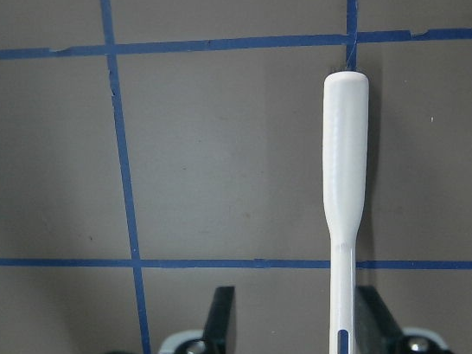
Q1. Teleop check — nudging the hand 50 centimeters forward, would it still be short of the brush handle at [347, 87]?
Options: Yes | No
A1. No

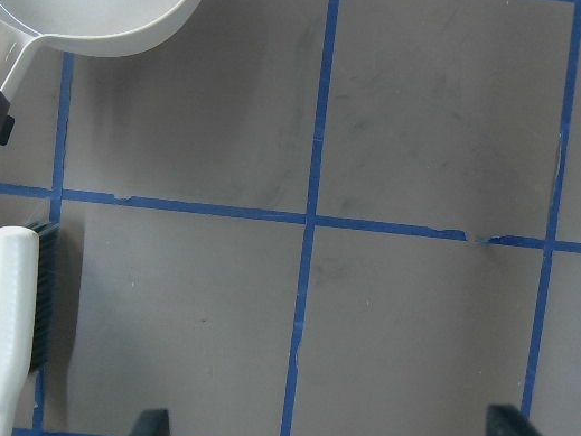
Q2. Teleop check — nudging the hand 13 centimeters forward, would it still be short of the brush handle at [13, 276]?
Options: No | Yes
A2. Yes

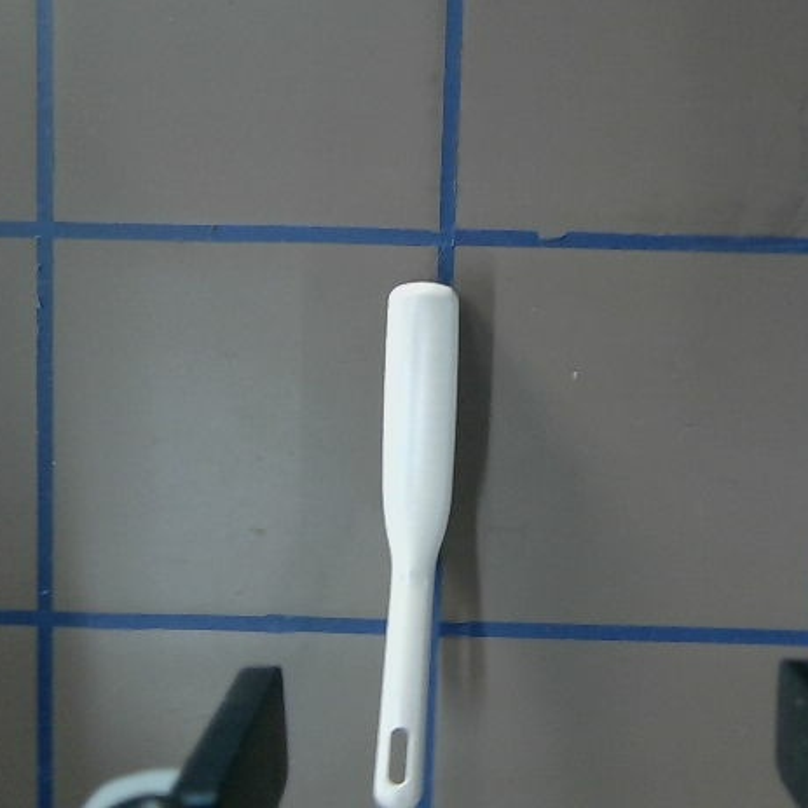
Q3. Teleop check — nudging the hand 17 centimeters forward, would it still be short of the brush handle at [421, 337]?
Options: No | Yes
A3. Yes

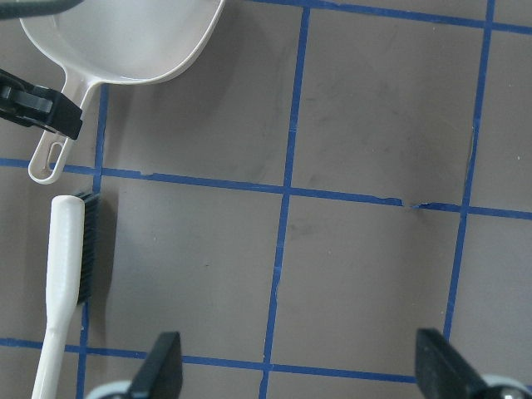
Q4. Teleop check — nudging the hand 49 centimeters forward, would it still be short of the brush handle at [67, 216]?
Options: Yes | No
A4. No

